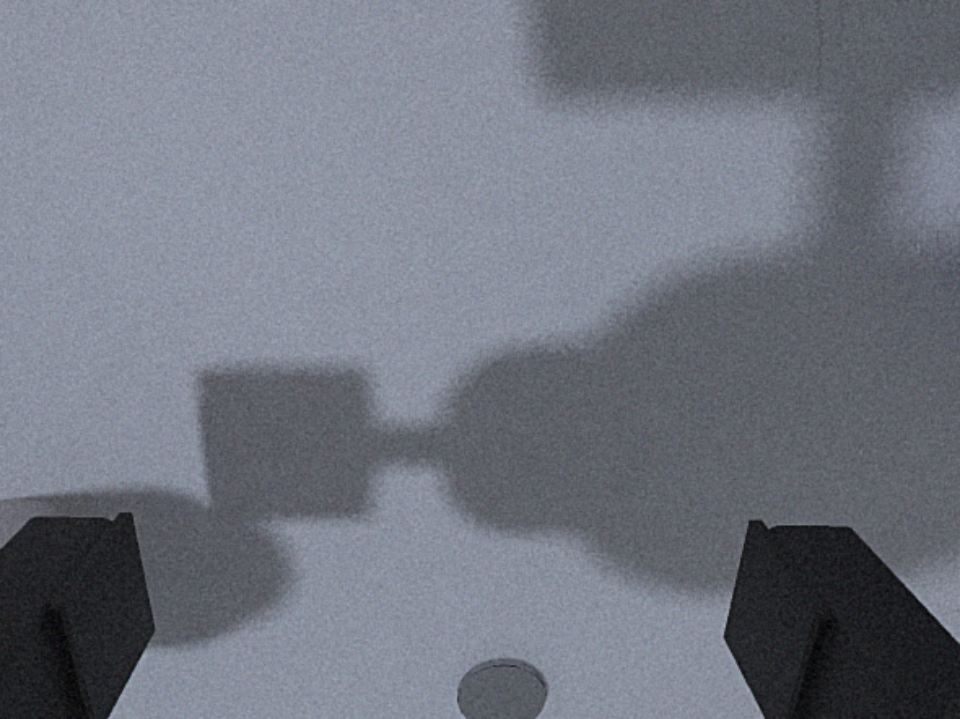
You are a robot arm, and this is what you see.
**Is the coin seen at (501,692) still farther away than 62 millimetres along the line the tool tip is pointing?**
No.

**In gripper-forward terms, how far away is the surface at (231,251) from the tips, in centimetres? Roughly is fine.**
Around 3 centimetres forward.

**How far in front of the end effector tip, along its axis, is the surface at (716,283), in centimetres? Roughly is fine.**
4 centimetres from the fingertips.

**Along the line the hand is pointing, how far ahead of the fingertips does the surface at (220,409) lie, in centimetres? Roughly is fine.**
That'd be 3 centimetres.

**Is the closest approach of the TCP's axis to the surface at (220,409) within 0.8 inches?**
No.

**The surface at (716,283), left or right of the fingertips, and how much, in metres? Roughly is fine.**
Looks like 0.05 metres to the right.

